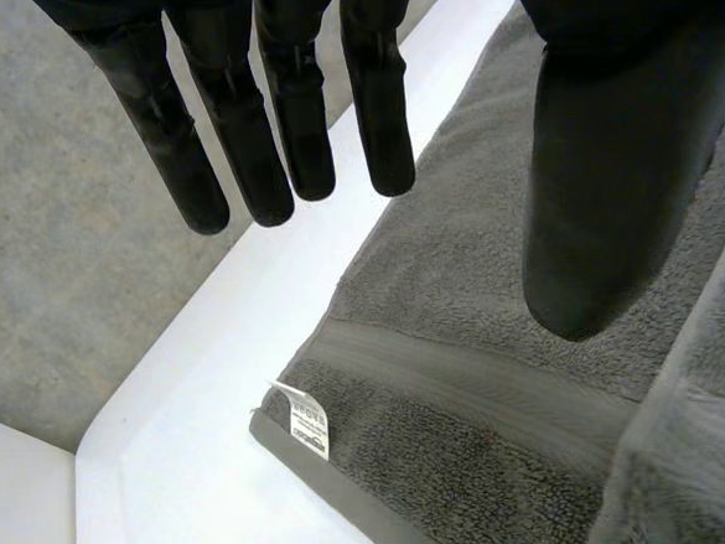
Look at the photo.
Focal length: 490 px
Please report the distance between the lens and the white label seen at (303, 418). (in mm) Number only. 325
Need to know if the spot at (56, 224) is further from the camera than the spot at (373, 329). Yep.
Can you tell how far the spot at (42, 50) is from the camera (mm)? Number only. 533
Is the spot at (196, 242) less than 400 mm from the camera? Nope.
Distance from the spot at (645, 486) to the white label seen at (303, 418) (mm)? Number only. 209
